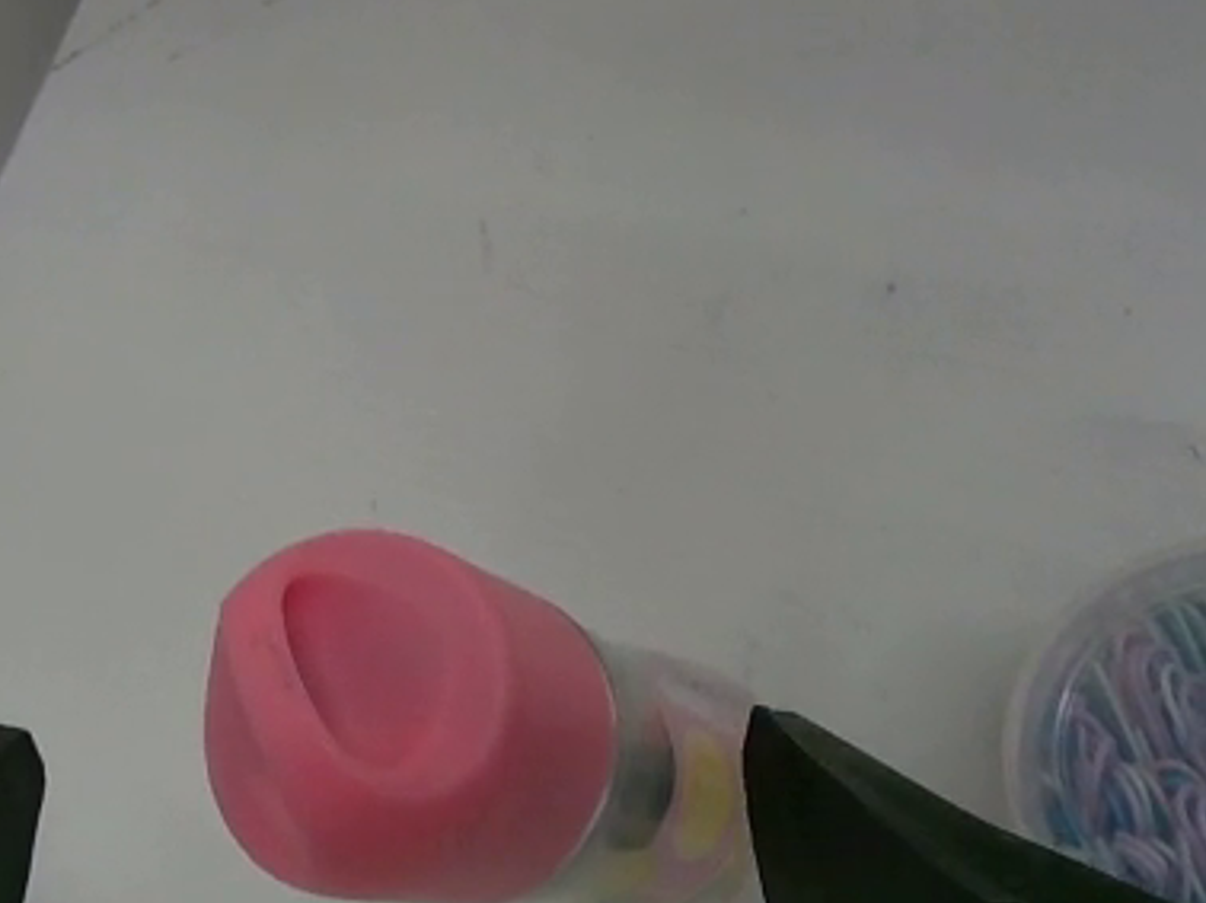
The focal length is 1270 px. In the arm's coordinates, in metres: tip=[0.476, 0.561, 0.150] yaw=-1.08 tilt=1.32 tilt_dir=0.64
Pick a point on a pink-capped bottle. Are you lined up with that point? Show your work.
Pink-capped bottle: pixel (422, 735)
Spot straight below the gripper: (389, 746)
Gap right in the picture ≈ 0.012 m
Gap up in the picture ≈ -0.003 m
Picture right, in the arm's axes = (cos(yaw), sin(yaw)) = (cos(-1.08), sin(-1.08)) = (0.471, -0.882)
Picture up, in the arm's axes = (-sin(yaw), cos(yaw)) = (0.882, 0.471)
Move = gap right · picture right + gap up · picture up = 0.012 · (0.471, -0.882) + (-0.003) · (0.882, 0.471) = (0.003, -0.012) m
Goal = tip + move = (0.476, 0.561) + (0.003, -0.012) = (0.479, 0.549) m
Distance to move = √(0.003² + (-0.012)²) = 0.012 m
Lined up (within 0.02 m)? 0.012 < 0.02, so yes
